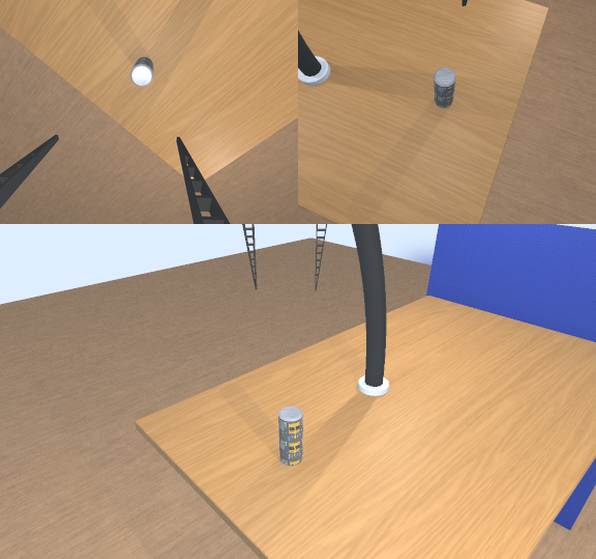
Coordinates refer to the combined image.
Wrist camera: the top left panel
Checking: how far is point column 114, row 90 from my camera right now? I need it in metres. Approx. 0.556 metres
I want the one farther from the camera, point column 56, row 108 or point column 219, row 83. Point column 56, row 108
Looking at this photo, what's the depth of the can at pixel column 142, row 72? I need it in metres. Approx. 0.397 metres
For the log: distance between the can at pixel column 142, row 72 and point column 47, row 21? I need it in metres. Approx. 0.318 metres
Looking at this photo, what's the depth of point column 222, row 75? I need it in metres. Approx. 0.530 metres
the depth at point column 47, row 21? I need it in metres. Approx. 0.479 metres
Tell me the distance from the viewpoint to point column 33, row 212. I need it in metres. Approx. 2.080 metres
